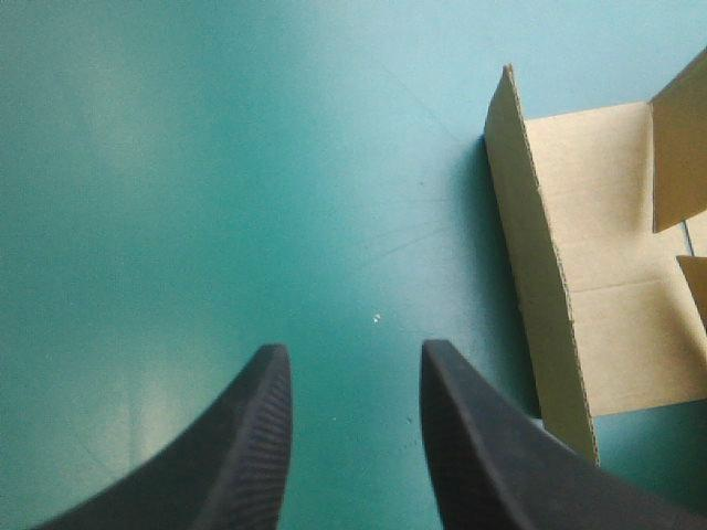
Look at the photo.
> Given point (259, 440) and the teal-green cover near (166, 166), return the one farther from the camera.
The teal-green cover near (166, 166).
> Estimate how far from the lens point (309, 43) is.
362 mm.
> Please tell me the depth of point (464, 60) as seen from the camera.
354 mm.
> How far does the camera sit from point (488, 63)?
352 mm.
> how far is the teal-green cover near (166, 166) from point (488, 63) in real life
218 mm.
> How far is point (703, 38) from where the picture was taken?
346 mm.
> What's the range from the camera to point (397, 491)?
316 mm.
> Depth of point (236, 138) from the viewer?
355 mm.
